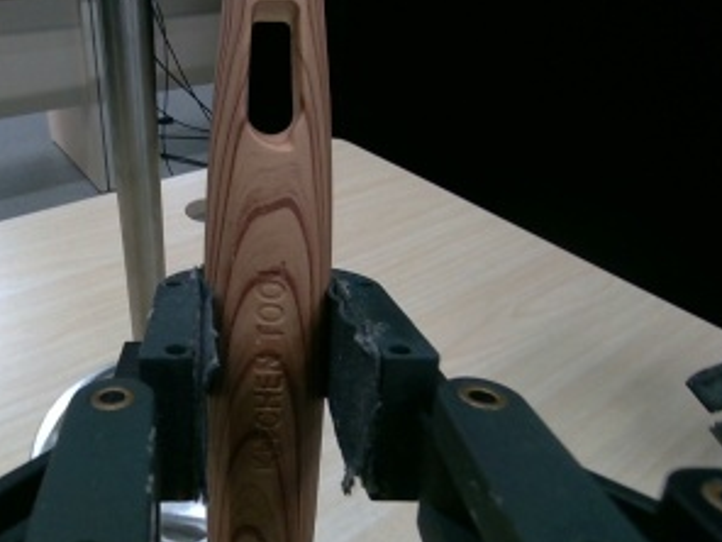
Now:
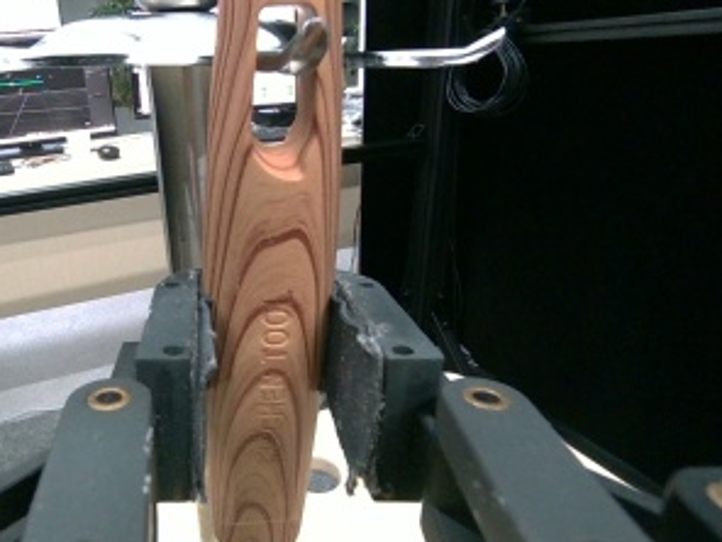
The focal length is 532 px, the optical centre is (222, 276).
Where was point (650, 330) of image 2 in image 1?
[503, 137]
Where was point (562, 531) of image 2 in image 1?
on the gripper
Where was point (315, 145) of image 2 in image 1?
moved
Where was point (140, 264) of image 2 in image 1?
[14, 86]
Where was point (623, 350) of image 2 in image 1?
[480, 157]
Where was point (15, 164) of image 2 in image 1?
out of view
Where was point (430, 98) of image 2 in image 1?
out of view
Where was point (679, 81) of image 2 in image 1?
out of view
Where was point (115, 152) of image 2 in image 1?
out of view
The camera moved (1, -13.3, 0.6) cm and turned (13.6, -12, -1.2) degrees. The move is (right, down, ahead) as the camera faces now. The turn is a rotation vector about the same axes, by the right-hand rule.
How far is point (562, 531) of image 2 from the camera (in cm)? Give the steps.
Same point in image 1: it moves with the camera, so can't triangulate
Estimated depth ≈ 5.1 cm
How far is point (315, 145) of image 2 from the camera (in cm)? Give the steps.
Same point in image 1: it moved, so can't triangulate
Estimated depth ≈ 9.2 cm
